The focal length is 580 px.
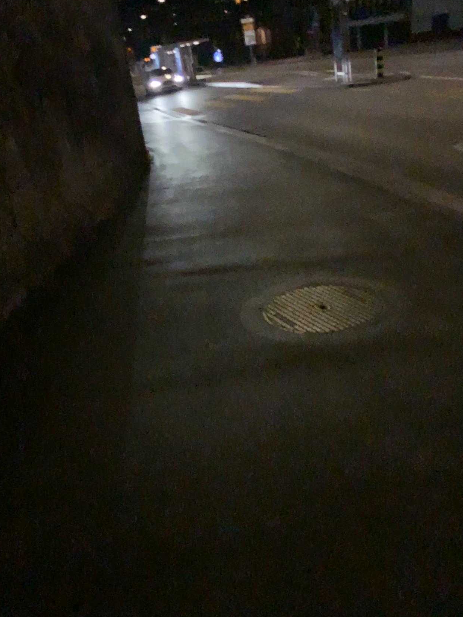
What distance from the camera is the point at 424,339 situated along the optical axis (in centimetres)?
301

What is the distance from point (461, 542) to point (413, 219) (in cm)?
358

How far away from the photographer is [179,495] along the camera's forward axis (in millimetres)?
2121

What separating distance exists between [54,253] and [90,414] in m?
2.39

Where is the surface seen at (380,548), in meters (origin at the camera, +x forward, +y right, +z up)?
(1.80, 0.45, -0.73)

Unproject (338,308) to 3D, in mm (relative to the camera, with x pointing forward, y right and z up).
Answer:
(3473, 637, -2)

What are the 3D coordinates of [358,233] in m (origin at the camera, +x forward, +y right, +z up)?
(4.74, 1.03, 0.61)

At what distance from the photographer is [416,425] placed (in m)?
2.33

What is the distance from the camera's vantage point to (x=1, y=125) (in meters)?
4.11

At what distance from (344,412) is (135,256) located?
2800 millimetres

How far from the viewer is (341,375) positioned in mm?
2772

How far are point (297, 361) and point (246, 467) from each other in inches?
33.3

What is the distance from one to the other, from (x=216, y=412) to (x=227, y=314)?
1.07m

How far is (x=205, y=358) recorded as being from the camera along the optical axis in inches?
121

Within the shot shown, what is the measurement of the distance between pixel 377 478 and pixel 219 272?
7.92 ft

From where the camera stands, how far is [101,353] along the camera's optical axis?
3.26 metres

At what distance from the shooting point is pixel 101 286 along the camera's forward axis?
167 inches

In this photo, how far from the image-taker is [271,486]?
210 centimetres
